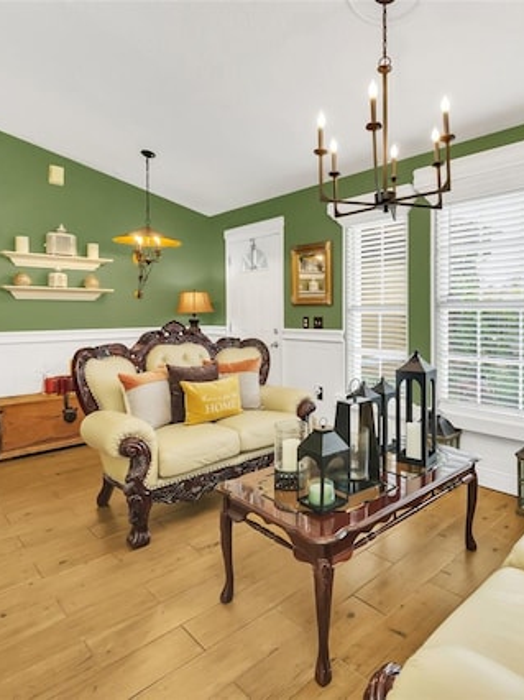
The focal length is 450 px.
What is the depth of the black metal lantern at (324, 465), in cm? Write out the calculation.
Edges: (324, 428), (324, 512)
Real size ~ 33.6 cm
Apparent size = 512 - 428 = 84 px
Distance from the camera = focal length * real size / apparent size = 450 * 33.6 / 84 = 180.0 cm
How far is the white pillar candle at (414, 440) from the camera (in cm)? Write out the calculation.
Edges: (413, 421), (413, 459)
Real size ~ 19.1 cm
Apparent size = 459 - 421 = 38 px
Distance from the camera = focal length * real size / apparent size = 450 * 19.1 / 38 = 226.2 cm
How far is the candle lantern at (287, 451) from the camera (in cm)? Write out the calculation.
Edges: (288, 420), (285, 492)
Real size ~ 32.3 cm
Apparent size = sqrt((288 - 285)**2 + (492 - 420)**2) = 72 px
Distance from the camera = focal length * real size / apparent size = 450 * 32.3 / 72 = 201.9 cm
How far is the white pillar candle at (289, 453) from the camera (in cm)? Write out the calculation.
Edges: (287, 438), (287, 472)
Real size ~ 15.5 cm
Apparent size = 472 - 438 = 34 px
Distance from the camera = focal length * real size / apparent size = 450 * 15.5 / 34 = 205.1 cm
